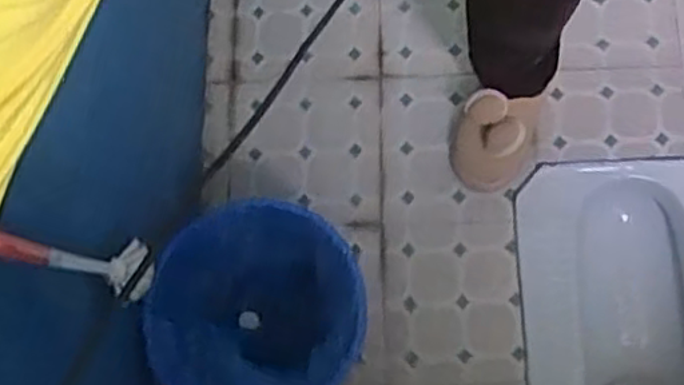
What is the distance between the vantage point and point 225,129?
1.30 meters

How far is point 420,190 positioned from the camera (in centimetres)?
122.1

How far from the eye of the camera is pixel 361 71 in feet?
4.20

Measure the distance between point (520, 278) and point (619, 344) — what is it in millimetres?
206

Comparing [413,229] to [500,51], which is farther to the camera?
[413,229]

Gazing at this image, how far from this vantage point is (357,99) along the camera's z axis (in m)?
1.27

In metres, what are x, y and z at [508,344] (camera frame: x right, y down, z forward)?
(0.244, 0.220, 1.152)

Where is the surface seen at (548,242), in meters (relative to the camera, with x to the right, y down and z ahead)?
(0.312, 0.075, 1.181)

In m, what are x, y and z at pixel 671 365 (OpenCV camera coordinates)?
(0.520, 0.273, 1.220)

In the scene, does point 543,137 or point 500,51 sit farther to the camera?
point 543,137

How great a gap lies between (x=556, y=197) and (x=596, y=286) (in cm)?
14.8

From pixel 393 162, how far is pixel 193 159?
0.31 meters

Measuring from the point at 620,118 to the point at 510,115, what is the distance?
0.20 m

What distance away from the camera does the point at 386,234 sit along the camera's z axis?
4.009ft

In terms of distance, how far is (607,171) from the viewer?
1.19 metres

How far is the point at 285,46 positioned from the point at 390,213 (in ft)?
1.08

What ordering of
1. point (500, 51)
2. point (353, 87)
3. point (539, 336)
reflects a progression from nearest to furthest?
point (500, 51) → point (539, 336) → point (353, 87)

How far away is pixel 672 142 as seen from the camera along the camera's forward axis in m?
1.19

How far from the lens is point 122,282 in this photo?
2.915 feet

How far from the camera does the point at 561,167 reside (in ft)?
3.93

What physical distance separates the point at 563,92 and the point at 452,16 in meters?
0.22

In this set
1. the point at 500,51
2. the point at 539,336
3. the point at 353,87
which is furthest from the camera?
the point at 353,87
